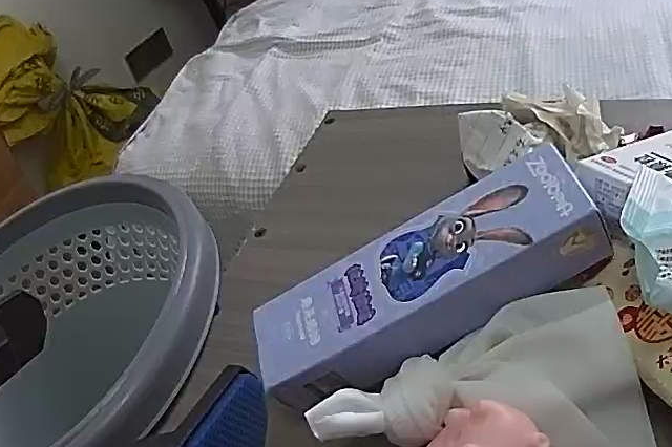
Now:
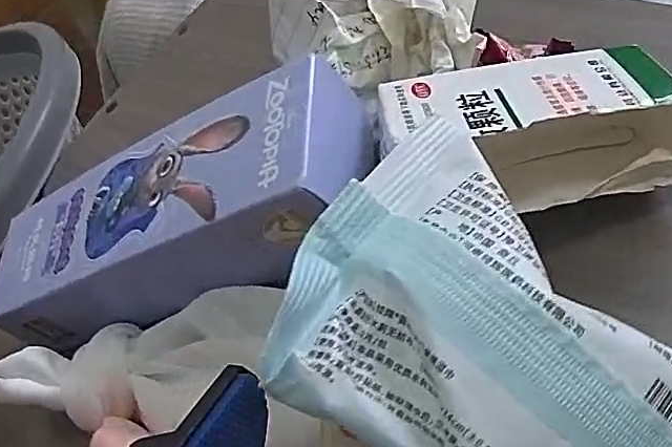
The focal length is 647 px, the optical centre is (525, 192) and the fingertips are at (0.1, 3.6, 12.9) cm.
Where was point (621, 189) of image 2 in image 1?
out of view
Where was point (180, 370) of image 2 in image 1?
[495, 365]
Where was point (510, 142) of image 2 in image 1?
out of view
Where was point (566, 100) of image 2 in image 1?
out of view
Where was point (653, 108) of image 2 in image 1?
out of view
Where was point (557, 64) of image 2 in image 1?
[671, 136]
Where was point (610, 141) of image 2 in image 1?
out of view
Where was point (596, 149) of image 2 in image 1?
out of view
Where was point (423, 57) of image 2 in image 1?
[586, 146]
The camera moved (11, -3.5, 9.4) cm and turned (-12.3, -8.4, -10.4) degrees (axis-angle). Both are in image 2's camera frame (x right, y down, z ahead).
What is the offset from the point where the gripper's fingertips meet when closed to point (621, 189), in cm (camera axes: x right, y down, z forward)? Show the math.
Same point in image 1: out of view, so can't triangulate
Estimated depth ~ 17.3 cm
Right of the camera = (x - centre x) * depth / focal length = (621 - 525) * 17.3 / 647 = 2.6 cm
Down from the camera = (y - centre y) * depth / focal length = (189 - 192) * 17.3 / 647 = -0.1 cm
From the fingertips = (right, down, depth) - fingertips = (2.6, -0.1, 17.3) - (0.1, 3.6, 12.9) = (2.5, -3.7, 4.4) cm
Between the fingers? no
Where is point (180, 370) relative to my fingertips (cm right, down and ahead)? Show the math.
Same point in image 1: (495, 365)
Lens distortion: too large to triangulate
Estimated depth ~ 15.1 cm
Right of the camera ~ -9.3 cm
Down from the camera ~ 4.8 cm
From the fingertips = (right, down, depth) - fingertips = (-9.3, 4.8, 15.1) - (0.1, 3.6, 12.9) = (-9.4, 1.2, 2.2) cm
Between the fingers? no
